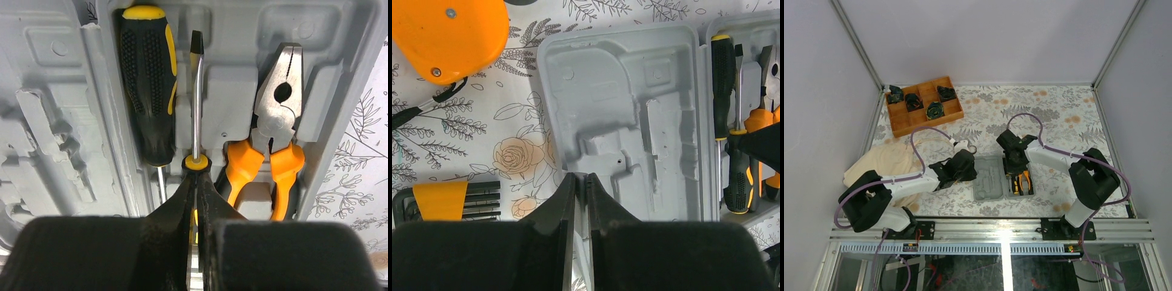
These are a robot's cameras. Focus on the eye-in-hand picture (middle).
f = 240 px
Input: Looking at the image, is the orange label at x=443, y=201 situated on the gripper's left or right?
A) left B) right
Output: A) left
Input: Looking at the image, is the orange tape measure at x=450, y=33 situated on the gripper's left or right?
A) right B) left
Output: B) left
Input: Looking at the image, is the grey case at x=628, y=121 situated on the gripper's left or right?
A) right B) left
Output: A) right
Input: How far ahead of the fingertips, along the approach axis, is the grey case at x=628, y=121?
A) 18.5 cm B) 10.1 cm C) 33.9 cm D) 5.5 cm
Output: D) 5.5 cm
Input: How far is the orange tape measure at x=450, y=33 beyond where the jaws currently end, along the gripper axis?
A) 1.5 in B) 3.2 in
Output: A) 1.5 in
